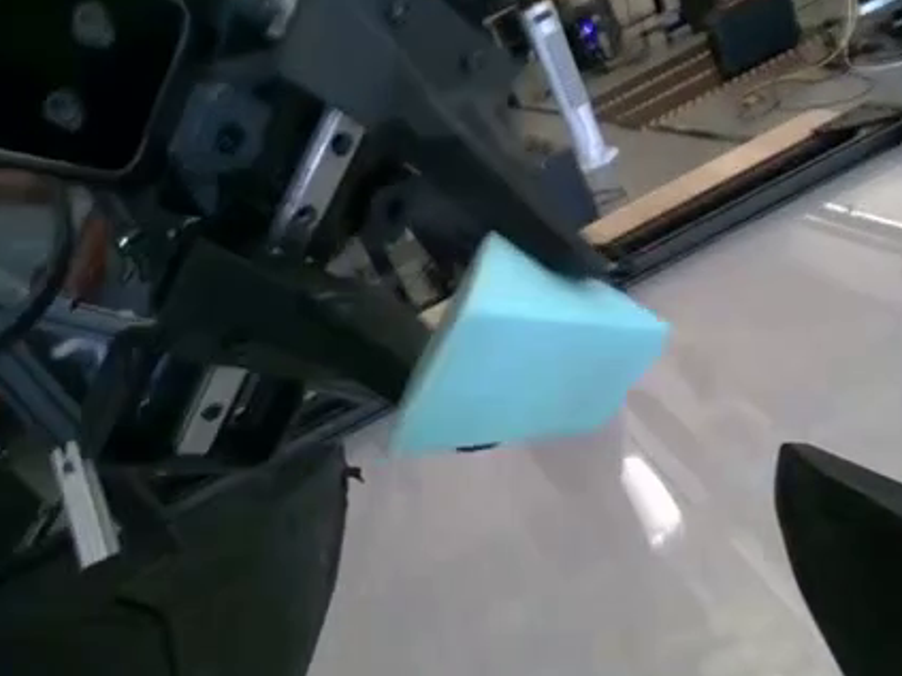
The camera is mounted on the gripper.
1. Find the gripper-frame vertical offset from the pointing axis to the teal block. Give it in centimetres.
Up: 1.4 cm.
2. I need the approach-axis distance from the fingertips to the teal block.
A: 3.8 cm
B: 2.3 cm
B: 2.3 cm
